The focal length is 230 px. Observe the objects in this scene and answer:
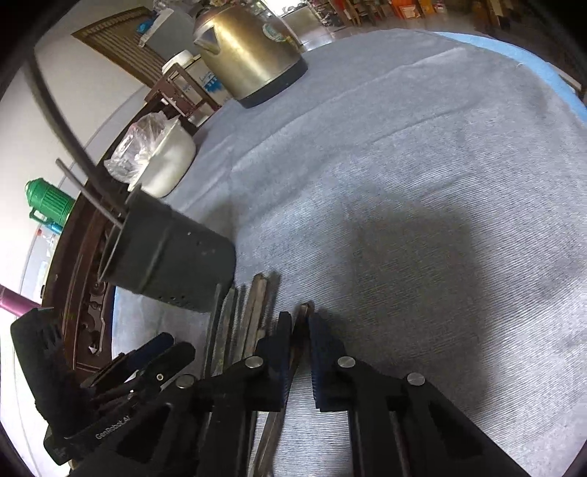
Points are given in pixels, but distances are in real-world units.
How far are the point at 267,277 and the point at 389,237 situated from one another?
0.089 m

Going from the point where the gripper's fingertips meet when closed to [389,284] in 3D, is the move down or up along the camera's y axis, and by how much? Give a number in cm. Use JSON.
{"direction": "up", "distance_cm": 2.3}

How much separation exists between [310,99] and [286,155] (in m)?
0.110

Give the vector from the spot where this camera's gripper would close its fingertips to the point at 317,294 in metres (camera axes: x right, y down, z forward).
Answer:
(0.012, -0.015, 0.007)

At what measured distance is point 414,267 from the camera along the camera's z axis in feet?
0.361

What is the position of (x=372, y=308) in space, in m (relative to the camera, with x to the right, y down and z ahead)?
(0.041, 0.027, 0.115)

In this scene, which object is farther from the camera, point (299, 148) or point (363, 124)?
point (299, 148)

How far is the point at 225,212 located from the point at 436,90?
255mm

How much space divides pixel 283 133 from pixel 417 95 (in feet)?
0.510

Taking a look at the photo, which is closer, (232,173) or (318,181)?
(318,181)

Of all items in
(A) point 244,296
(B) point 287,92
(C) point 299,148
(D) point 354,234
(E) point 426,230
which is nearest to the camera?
(E) point 426,230

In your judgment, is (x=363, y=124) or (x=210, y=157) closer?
(x=363, y=124)

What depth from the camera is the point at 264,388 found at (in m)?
0.071

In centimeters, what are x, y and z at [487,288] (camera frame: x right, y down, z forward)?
(9.5, 1.5, 8.2)

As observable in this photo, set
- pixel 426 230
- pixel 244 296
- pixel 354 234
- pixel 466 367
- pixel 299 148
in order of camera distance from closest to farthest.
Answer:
1. pixel 466 367
2. pixel 426 230
3. pixel 354 234
4. pixel 244 296
5. pixel 299 148

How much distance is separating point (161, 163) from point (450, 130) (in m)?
0.435

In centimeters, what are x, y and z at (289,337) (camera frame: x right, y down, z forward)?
(-0.4, 3.6, 9.9)

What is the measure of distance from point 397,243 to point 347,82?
0.769 feet

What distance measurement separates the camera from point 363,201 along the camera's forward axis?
143mm

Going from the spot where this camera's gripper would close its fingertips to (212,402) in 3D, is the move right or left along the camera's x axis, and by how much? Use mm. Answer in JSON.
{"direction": "left", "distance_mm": 29}

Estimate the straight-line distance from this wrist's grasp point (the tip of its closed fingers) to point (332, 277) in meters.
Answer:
0.033

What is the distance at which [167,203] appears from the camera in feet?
1.243

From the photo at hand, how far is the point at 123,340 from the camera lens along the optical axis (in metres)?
0.302

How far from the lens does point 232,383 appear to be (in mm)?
68

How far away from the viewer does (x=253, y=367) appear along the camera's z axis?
7.7 centimetres

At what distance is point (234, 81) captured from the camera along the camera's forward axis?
291 millimetres

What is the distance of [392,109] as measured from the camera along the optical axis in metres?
0.159
